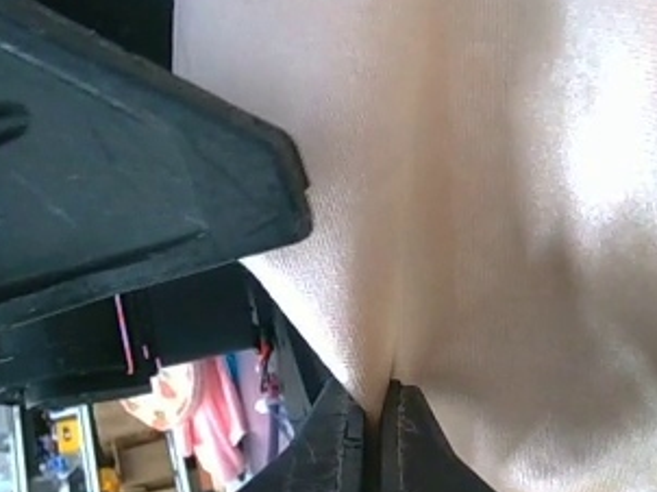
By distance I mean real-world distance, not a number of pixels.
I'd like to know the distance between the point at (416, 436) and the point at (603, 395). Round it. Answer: 3 centimetres
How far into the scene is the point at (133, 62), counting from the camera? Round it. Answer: 11 centimetres
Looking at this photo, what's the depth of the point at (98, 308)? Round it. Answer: 40 centimetres
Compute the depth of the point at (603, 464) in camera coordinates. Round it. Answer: 12 centimetres
